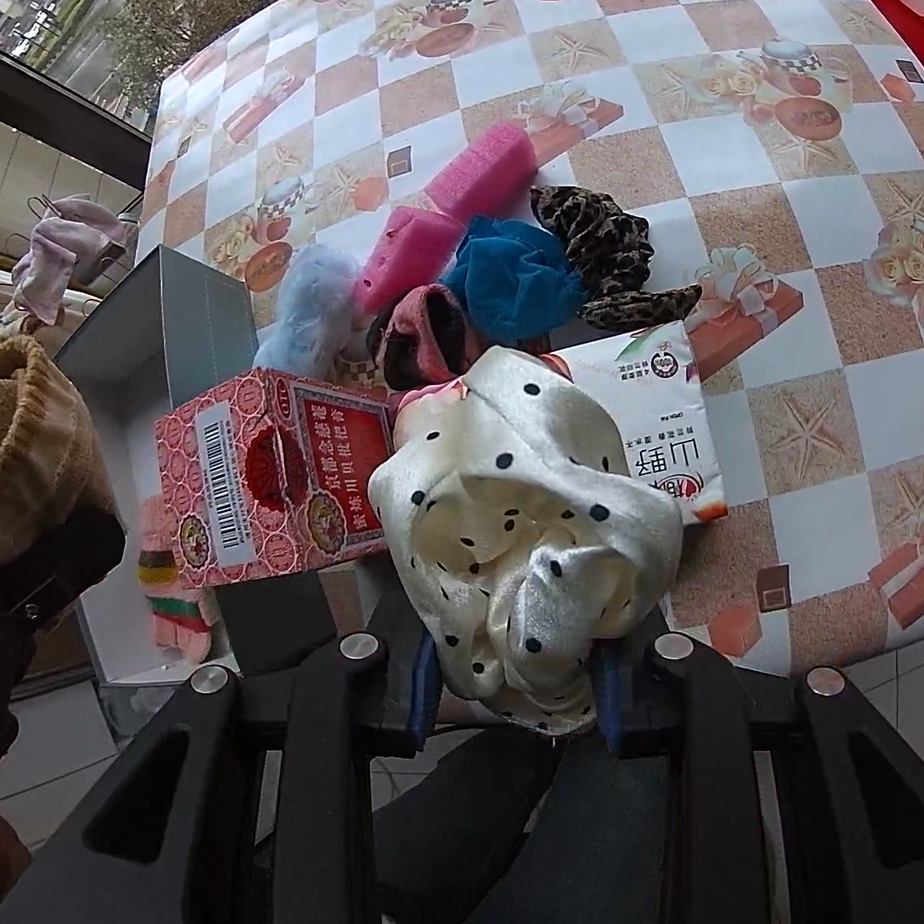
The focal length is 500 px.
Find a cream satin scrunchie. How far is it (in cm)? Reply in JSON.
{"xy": [523, 540], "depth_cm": 8.2}
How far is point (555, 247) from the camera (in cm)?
26.7
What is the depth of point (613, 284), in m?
0.233
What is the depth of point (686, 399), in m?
0.213
